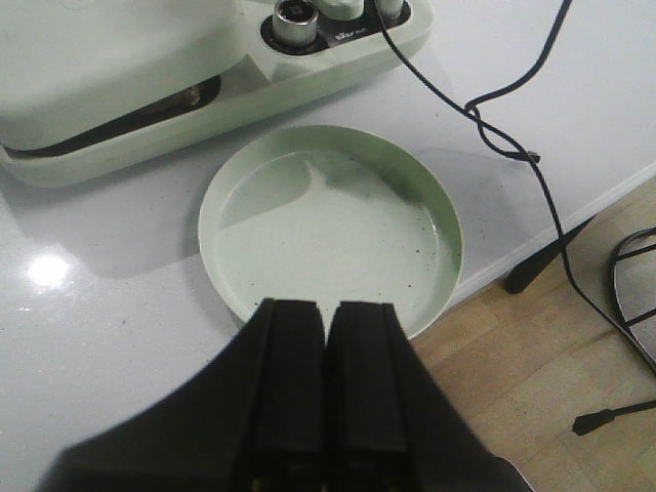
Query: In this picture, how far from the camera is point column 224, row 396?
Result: 0.077 m
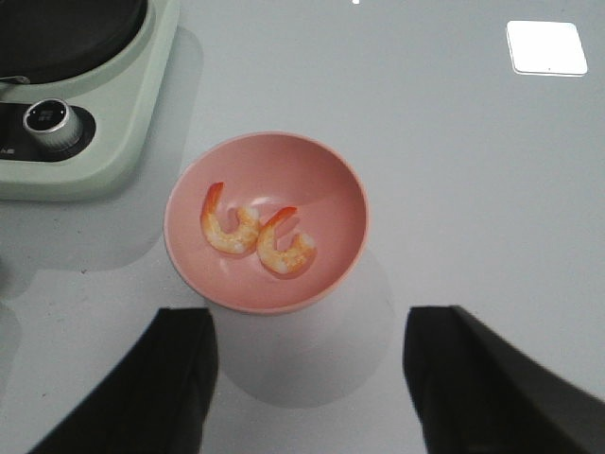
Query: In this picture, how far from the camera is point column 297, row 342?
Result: 0.325 m
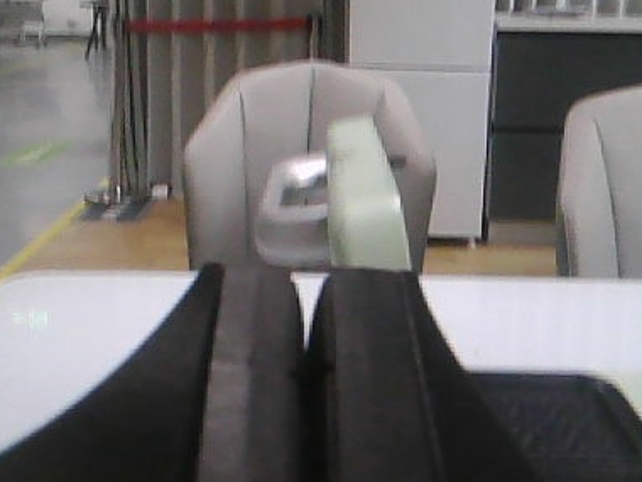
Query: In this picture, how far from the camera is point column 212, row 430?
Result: 0.084 m
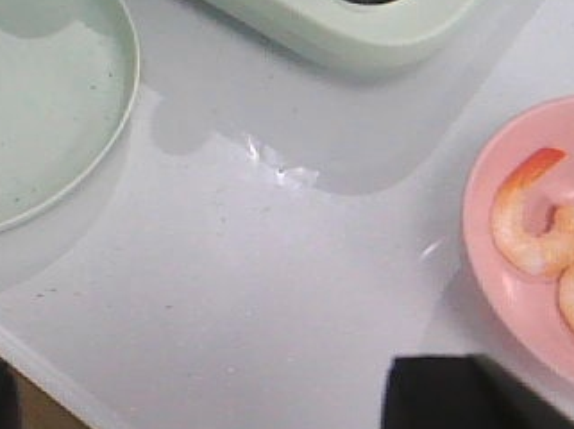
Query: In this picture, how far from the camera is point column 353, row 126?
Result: 0.436 m
